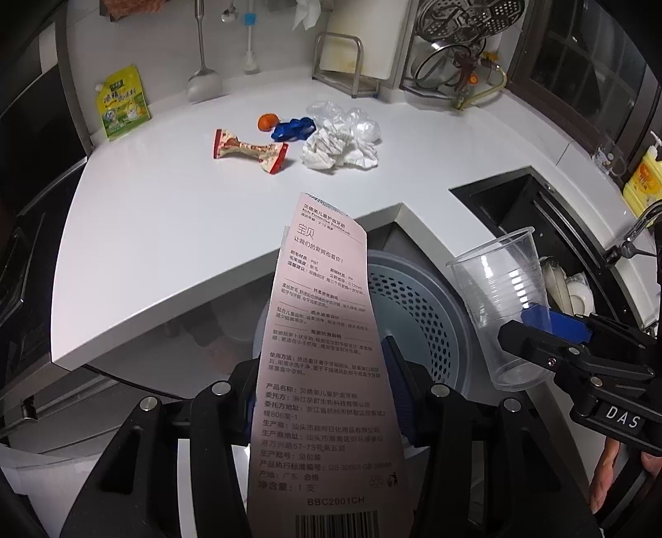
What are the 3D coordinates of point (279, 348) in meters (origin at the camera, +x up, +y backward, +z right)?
(-0.027, -0.093, -0.020)

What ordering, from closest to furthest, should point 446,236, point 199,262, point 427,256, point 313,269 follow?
1. point 313,269
2. point 199,262
3. point 446,236
4. point 427,256

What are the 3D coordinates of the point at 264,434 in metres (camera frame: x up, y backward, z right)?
(-0.049, -0.066, -0.021)

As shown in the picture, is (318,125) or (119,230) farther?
(318,125)

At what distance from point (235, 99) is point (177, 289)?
0.517 metres

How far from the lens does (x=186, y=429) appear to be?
0.061 meters

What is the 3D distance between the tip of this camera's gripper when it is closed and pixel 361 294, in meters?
0.030

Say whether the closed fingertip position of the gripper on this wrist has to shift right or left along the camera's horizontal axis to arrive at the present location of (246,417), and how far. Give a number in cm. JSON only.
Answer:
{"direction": "left", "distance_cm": 2.7}

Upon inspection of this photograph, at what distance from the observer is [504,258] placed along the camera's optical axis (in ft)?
0.395

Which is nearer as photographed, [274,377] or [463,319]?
[274,377]

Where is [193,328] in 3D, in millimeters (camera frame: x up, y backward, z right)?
(-70, -305, -188)

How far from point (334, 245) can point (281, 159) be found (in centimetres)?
21.3

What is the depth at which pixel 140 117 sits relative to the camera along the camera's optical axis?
401 millimetres

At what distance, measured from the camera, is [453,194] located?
1.083 feet

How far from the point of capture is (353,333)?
4.41 inches

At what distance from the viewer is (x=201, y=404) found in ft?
0.215

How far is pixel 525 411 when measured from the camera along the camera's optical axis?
0.057m

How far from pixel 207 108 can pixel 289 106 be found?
0.200 meters

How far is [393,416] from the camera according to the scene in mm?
87

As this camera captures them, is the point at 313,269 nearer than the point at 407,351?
Yes

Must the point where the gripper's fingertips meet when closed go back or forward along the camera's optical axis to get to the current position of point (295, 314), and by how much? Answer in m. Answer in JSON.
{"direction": "back", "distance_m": 0.024}

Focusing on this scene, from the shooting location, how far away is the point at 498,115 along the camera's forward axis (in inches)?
20.94

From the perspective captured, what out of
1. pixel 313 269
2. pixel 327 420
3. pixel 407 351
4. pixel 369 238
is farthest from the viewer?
pixel 407 351

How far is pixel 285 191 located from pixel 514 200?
596mm

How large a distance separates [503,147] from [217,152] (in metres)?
0.681

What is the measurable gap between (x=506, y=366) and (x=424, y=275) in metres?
0.208

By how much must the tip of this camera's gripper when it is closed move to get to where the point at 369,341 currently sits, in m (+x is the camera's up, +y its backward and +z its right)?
(0.005, 0.018, 0.018)
